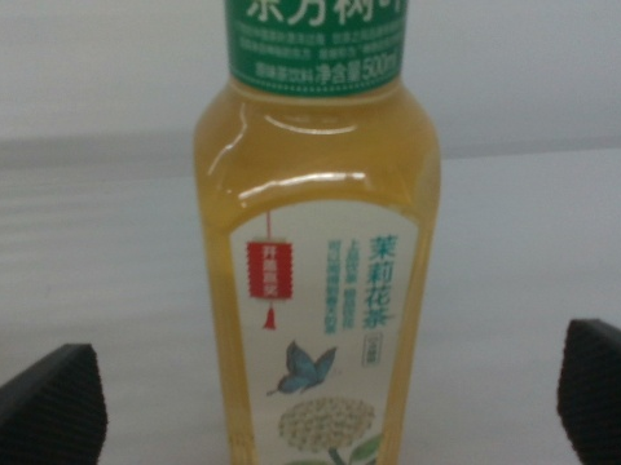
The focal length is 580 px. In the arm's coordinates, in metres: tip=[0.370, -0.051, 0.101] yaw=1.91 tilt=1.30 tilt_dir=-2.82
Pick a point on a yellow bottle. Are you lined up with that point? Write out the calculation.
Yellow bottle: pixel (316, 233)
Spot straight below the gripper: below the picture
Gap right in the picture ≈ -0.003 m
Gap up in the picture ≈ 0.025 m
Picture right, in the arm's axes = (cos(yaw), sin(yaw)) = (cos(1.91), sin(1.91)) = (-0.333, 0.943)
Picture up, in the arm's axes = (-sin(yaw), cos(yaw)) = (-0.943, -0.333)
Move = gap right × picture right + gap up × picture up = -0.003 × (-0.333, 0.943) + 0.025 × (-0.943, -0.333) = (-0.023, -0.011) m
Target = tip + move = (0.370, -0.051) + (-0.023, -0.011) = (0.347, -0.062) m
Distance to move = √((-0.023)² + (-0.011)²) = 0.025 m
Lined up (within 0.02 m)? 0.025 ≥ 0.02, so no
